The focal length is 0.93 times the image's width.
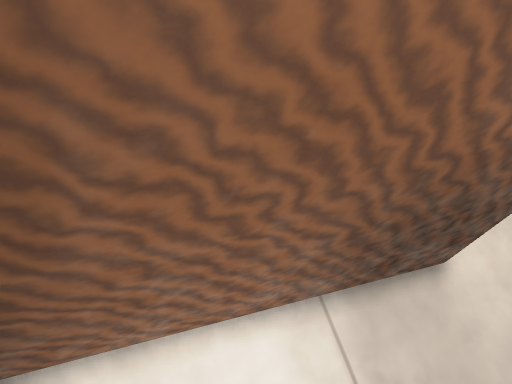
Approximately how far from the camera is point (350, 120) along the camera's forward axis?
14.97 inches

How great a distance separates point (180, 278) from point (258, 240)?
0.10 m

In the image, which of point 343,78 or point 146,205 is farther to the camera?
point 146,205

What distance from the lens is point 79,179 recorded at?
32.9cm

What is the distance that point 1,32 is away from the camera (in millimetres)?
217

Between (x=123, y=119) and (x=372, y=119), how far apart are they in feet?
0.66

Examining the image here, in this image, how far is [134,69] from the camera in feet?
0.86

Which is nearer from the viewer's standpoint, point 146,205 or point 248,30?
point 248,30

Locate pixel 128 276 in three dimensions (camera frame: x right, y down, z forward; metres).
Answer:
(-0.133, 0.088, 0.497)

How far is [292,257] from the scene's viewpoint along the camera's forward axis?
620 millimetres

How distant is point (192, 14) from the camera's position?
24.3 cm

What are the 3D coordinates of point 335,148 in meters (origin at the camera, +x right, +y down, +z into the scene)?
(0.069, -0.038, 0.411)

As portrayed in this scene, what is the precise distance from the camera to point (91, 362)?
707mm

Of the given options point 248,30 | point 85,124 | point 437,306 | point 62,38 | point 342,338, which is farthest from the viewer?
point 437,306

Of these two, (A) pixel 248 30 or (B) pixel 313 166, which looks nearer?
(A) pixel 248 30

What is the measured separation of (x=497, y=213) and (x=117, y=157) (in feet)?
2.18

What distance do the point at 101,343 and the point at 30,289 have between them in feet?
0.81

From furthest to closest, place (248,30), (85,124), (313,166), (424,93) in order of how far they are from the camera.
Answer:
1. (313,166)
2. (424,93)
3. (85,124)
4. (248,30)

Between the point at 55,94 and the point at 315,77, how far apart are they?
0.16 metres

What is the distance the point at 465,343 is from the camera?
2.918 feet

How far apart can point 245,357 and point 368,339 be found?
0.748 ft

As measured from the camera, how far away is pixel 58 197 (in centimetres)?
33.8

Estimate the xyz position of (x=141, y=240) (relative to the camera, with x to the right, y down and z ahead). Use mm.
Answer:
(-105, 45, 438)
